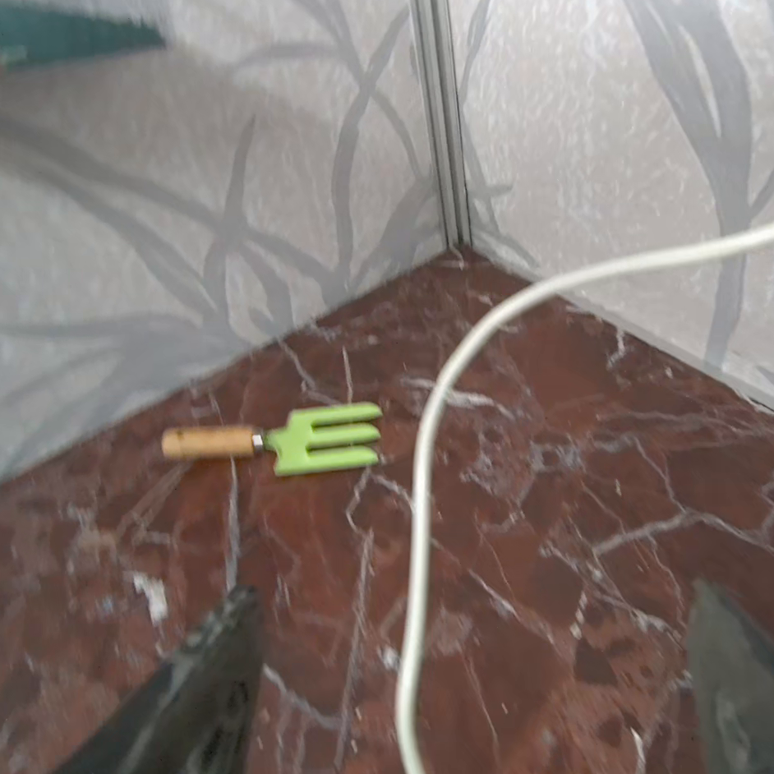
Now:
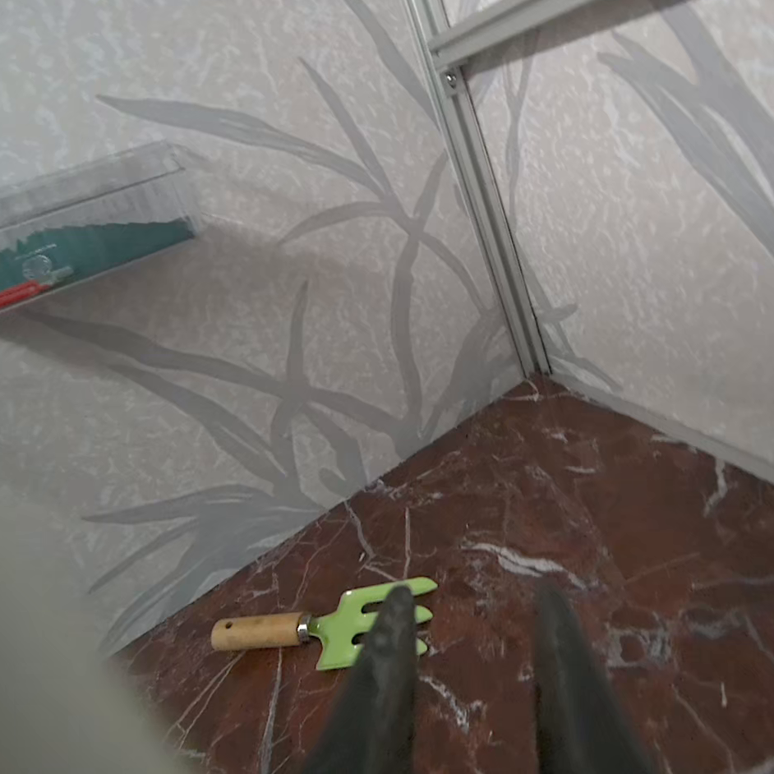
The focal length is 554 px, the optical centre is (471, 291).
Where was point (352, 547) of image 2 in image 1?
[291, 377]
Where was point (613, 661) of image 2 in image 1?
[536, 466]
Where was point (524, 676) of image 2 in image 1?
[465, 476]
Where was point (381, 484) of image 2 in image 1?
[315, 327]
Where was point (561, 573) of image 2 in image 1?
[492, 405]
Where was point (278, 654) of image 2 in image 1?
[230, 461]
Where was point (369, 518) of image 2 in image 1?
[306, 355]
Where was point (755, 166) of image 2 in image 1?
[709, 89]
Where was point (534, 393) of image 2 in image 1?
[459, 260]
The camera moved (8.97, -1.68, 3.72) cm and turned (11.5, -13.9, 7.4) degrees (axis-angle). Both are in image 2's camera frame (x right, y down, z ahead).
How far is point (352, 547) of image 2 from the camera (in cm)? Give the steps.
Match in image 1: (291, 377)
Lens distortion: small, but non-square pixels can throw off triangulation
Depth by eye ≈ 54.2 cm
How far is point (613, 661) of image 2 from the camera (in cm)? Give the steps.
Match in image 1: (536, 466)
Lens distortion: small, but non-square pixels can throw off triangulation
Depth by eye ≈ 36.2 cm
